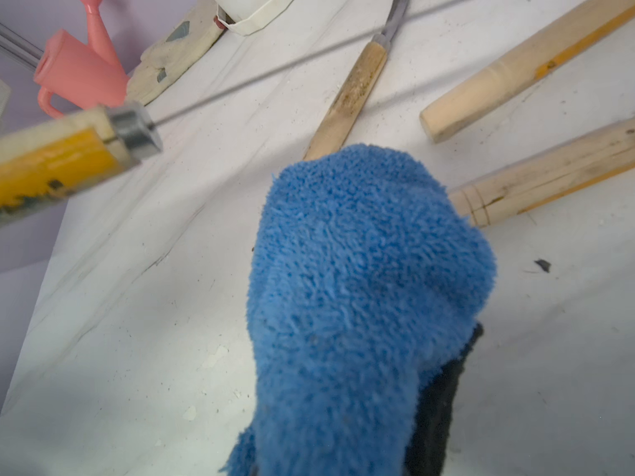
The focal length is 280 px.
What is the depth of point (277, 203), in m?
0.086
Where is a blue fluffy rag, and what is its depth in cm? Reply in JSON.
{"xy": [373, 273], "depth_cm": 6.2}
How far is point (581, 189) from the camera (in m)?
0.147
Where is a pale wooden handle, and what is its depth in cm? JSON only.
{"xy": [596, 17], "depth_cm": 15.1}
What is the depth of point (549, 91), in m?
0.169
